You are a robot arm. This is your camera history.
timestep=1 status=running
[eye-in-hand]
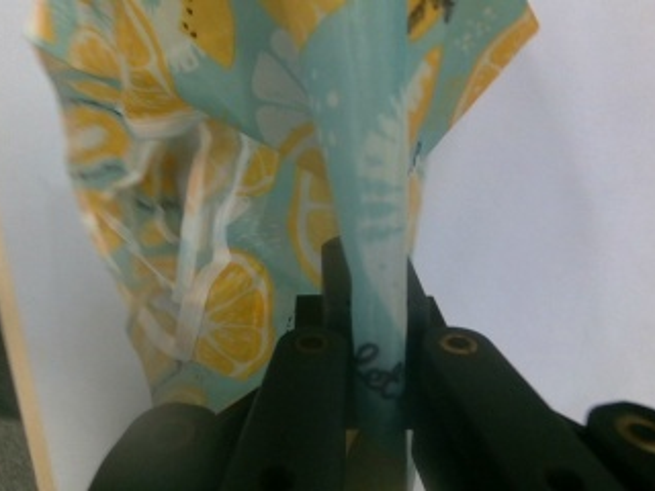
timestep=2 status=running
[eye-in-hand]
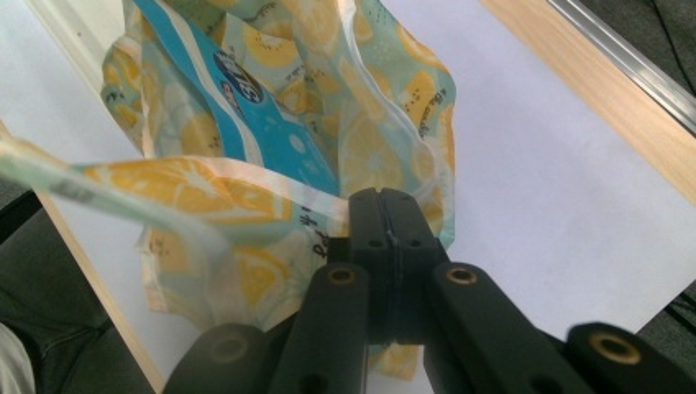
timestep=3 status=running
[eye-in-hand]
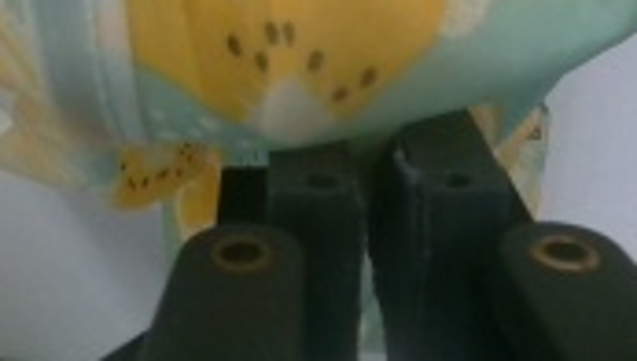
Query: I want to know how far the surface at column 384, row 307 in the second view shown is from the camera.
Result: Around 3.2 inches.
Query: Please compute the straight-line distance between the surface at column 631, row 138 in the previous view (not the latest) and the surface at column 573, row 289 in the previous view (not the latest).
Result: It's about 6.6 inches.
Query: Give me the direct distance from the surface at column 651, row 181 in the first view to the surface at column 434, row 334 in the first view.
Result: I get 13.9 inches.
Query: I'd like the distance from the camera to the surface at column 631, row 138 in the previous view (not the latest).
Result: That's 14.1 inches.
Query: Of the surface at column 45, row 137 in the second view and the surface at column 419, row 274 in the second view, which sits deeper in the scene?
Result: The surface at column 45, row 137 in the second view is further away.
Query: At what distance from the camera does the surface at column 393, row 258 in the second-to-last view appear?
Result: About 3.3 inches from the camera.
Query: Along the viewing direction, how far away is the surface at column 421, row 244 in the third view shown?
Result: Roughly 3.2 inches.
